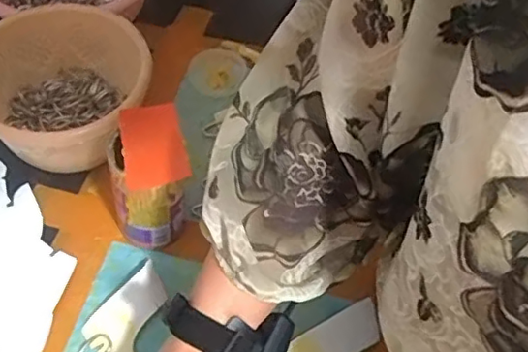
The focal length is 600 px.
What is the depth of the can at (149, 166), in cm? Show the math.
Edges: (140, 106), (161, 249)
Actual span ≈ 13.0 cm
Apparent span = sqrt((161 - 140)^2 + (249 - 106)^2) = 145 px
Distance = focal length * actual span / apparent span = 600 * 13.0 / 145 = 53.8 cm
